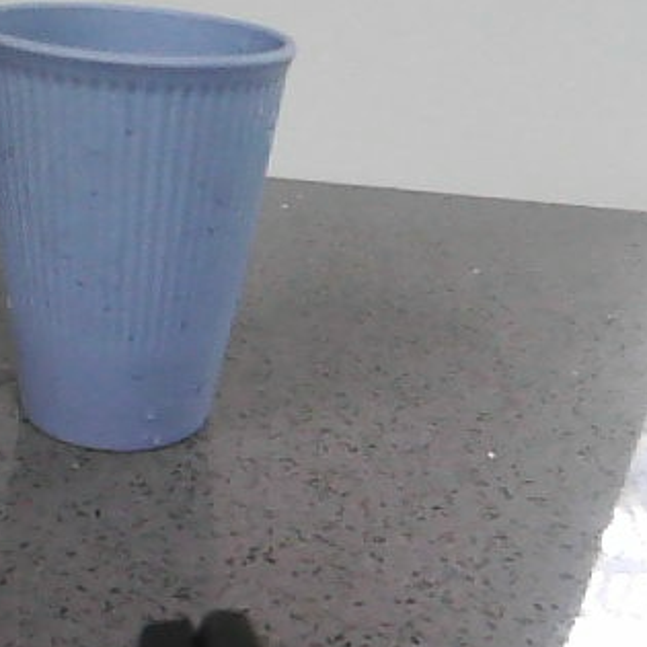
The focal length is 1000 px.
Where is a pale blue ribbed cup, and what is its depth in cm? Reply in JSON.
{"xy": [124, 224], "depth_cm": 23.9}
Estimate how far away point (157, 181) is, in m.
0.234
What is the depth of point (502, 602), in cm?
23.7
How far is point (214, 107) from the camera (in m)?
0.229
